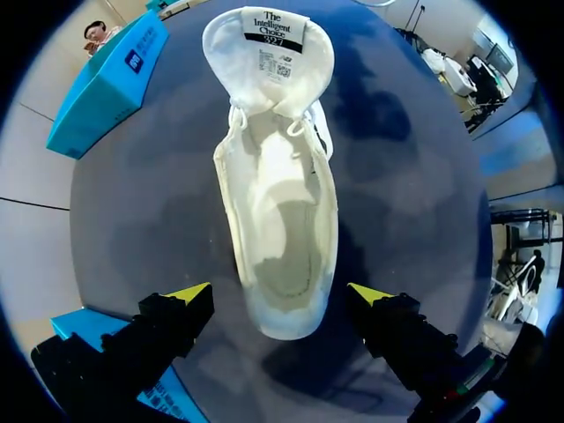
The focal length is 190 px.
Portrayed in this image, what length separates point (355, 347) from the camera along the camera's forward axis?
0.190 m

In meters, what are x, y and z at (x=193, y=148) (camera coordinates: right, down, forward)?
(-0.121, -0.094, 0.228)

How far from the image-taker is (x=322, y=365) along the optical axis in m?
0.191

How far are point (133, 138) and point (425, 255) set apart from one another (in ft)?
1.675

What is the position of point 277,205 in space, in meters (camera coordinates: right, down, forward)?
(-0.003, -0.011, 0.204)

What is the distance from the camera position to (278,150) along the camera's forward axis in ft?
0.648

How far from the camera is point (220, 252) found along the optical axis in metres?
0.214

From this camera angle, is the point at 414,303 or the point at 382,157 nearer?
the point at 414,303

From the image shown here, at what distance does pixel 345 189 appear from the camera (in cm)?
20.9

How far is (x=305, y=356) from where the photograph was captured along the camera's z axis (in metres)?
0.195

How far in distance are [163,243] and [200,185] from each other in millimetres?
98

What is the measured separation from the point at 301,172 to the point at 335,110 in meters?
0.112

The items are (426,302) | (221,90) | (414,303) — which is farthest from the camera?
(221,90)

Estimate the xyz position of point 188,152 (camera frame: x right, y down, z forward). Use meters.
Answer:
(-0.130, -0.090, 0.229)

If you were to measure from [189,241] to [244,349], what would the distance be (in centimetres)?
16.4

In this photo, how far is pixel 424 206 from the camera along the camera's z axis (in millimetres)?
199

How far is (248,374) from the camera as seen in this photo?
19.6 cm

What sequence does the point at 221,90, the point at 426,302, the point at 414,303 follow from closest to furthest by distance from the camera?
the point at 414,303, the point at 426,302, the point at 221,90

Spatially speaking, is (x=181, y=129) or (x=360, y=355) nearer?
(x=360, y=355)

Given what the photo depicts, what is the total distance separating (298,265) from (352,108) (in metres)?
0.222

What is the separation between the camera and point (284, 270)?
0.202 metres

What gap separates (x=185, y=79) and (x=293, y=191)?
0.991 feet

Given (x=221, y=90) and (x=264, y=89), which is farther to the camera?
(x=221, y=90)
